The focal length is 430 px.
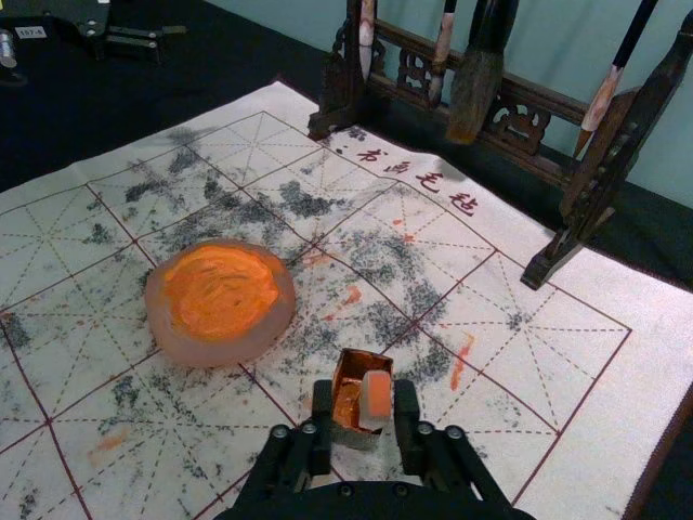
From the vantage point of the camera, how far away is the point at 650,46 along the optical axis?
32.3 cm

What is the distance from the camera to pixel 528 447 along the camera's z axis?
0.726 feet

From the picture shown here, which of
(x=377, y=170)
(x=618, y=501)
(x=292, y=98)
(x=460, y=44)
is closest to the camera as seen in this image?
(x=618, y=501)

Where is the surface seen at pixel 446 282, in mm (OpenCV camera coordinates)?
(72, 15, 298)

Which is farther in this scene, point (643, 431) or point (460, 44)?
point (460, 44)

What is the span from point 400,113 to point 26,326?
1.251ft

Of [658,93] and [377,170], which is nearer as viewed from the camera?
[658,93]

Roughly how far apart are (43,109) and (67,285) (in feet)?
0.920

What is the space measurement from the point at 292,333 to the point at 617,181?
23.1cm

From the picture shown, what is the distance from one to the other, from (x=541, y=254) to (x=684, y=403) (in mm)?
114

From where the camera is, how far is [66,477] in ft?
0.703

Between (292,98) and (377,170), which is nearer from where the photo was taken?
(377,170)

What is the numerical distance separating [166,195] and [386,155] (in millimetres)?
202

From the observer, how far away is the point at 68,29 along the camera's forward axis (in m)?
0.318

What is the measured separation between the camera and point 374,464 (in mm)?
215

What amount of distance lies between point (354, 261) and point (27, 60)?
0.546 metres

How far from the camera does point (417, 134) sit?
0.430 meters

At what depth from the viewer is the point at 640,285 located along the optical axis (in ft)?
0.963

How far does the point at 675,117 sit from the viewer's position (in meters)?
0.333

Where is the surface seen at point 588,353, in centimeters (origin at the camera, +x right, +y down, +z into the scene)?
(15.0, 5.7, 26.0)

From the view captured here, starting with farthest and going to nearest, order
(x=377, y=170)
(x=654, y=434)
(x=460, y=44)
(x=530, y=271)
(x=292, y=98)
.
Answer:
(x=292, y=98) → (x=460, y=44) → (x=377, y=170) → (x=530, y=271) → (x=654, y=434)

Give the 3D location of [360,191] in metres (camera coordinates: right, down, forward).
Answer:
(0.014, -0.060, 0.369)

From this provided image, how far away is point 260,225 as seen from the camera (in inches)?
13.48
